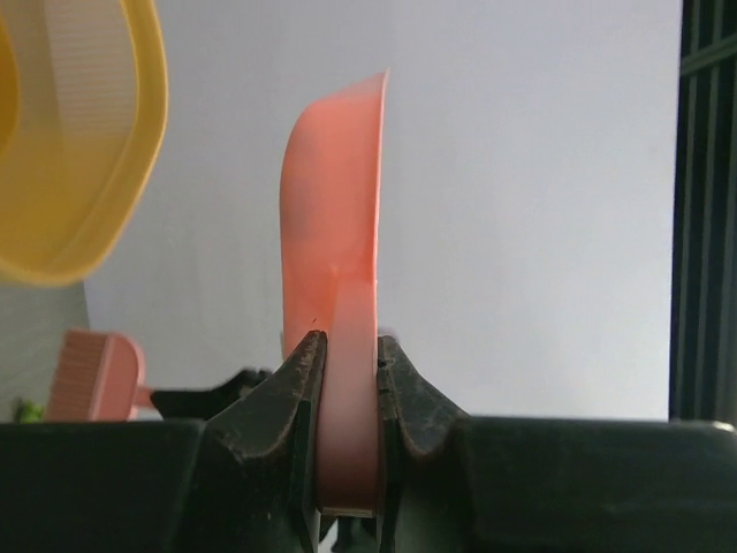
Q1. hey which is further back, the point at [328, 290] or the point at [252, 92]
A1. Farther: the point at [252, 92]

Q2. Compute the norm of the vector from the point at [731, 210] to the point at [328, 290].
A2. Roughly 103.8 inches.

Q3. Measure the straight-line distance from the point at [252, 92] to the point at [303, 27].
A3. Somewhere around 4.7 inches.

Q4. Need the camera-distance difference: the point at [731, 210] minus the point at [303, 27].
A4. 59.0 inches, approximately.

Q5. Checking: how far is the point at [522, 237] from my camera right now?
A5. It's 30.7 inches away.

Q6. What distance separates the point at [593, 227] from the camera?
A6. Roughly 30.7 inches from the viewpoint.

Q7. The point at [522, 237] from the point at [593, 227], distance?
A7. Around 4.4 inches.

